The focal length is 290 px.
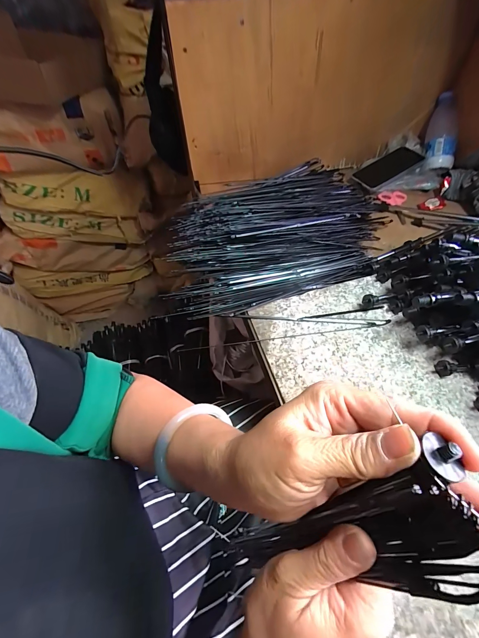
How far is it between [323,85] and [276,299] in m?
0.465

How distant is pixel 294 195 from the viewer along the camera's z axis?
0.551m

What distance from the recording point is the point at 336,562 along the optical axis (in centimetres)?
13.9

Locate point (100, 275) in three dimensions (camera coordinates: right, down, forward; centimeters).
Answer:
(-63.7, -19.5, 137.1)

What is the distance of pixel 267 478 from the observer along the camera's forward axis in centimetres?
13.6

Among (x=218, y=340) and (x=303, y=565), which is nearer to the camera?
(x=303, y=565)

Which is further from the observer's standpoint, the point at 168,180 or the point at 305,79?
the point at 168,180

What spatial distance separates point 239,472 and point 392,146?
83.7 centimetres

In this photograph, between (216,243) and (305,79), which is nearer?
(216,243)

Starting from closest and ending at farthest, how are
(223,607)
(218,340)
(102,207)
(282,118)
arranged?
(223,607), (282,118), (218,340), (102,207)

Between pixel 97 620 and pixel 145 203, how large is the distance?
1.131 m

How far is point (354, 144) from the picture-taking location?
0.699 metres

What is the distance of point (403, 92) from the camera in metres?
0.613

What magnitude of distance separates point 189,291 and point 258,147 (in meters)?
0.397

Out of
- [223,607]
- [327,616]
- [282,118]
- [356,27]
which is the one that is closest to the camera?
[327,616]

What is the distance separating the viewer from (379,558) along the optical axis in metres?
0.132

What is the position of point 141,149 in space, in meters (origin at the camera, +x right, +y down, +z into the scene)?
(-0.282, -0.491, 0.864)

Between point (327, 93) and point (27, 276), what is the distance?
1280 millimetres

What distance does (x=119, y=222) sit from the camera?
3.688ft

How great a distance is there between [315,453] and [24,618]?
0.610 feet

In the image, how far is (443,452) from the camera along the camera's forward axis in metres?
0.112

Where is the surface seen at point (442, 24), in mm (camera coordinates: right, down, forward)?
(366, -528, 511)

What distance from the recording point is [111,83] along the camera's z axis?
0.929 metres
